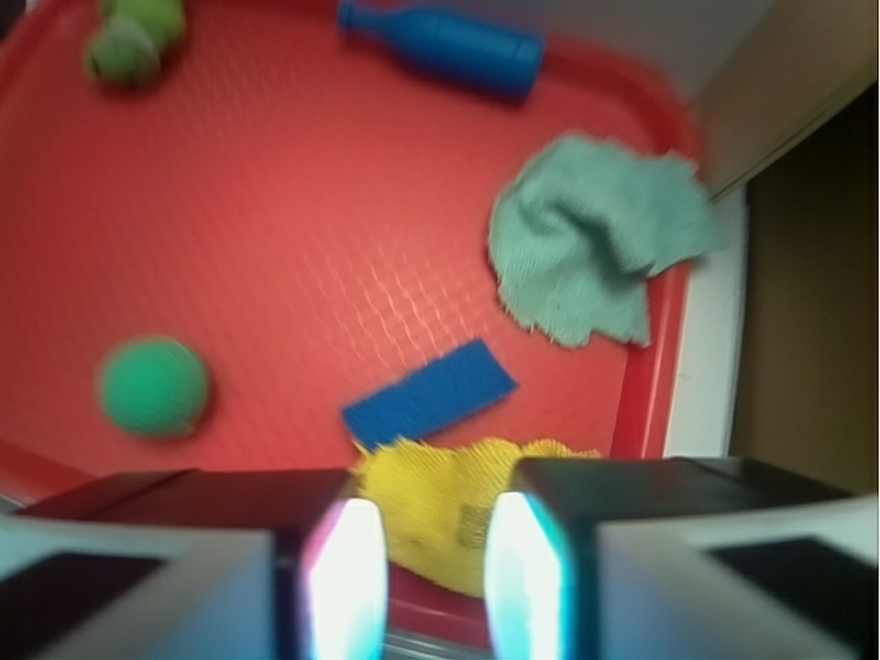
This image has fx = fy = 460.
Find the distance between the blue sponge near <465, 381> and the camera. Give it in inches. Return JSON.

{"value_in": 7.4}

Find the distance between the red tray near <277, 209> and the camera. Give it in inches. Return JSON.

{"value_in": 8.8}

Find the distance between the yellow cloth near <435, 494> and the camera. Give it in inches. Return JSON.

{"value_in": 6.7}

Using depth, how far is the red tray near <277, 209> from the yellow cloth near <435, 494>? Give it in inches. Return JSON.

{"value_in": 6.0}

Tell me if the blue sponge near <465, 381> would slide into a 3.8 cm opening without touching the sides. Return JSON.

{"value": true}

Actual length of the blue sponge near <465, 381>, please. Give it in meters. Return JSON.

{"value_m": 0.066}

